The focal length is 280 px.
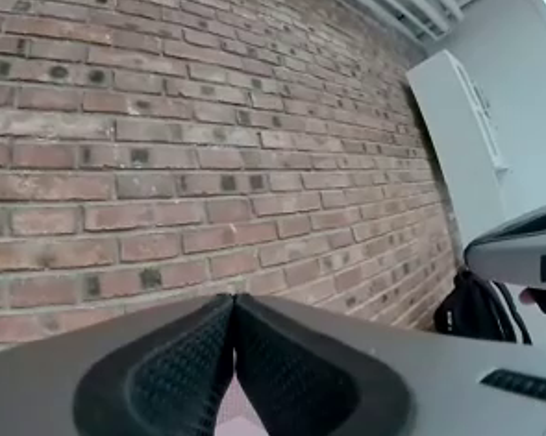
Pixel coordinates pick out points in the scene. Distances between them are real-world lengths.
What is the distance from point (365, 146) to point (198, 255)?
77.4 cm

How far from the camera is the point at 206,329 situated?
9.5cm

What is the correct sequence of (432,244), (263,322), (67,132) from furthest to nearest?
(432,244) → (67,132) → (263,322)

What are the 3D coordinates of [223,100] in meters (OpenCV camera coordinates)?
(-0.122, -0.294, 0.649)

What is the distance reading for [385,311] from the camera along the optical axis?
3.025 feet

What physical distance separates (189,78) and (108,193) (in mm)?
347

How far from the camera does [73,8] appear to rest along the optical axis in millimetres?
417

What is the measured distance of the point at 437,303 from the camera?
3.882ft

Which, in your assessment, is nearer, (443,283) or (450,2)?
(443,283)

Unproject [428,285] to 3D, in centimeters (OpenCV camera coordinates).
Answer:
(65.5, 30.0, 115.2)

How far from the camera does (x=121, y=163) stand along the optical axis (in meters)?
0.472

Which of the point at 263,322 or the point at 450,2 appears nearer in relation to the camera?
the point at 263,322

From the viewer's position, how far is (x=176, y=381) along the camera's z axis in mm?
80

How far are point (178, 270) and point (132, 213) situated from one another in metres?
0.140

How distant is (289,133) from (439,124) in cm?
101.6

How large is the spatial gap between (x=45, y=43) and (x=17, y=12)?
11.6cm

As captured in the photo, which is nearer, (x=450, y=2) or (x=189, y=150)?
(x=189, y=150)

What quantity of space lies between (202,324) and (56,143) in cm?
49.9

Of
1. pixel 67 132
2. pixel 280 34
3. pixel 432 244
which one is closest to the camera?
pixel 67 132

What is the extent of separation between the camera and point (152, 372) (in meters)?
0.069

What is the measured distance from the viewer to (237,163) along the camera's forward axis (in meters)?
0.645

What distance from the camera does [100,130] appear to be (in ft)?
1.480

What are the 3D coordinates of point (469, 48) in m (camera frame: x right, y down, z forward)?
(1.764, -1.348, 1.924)
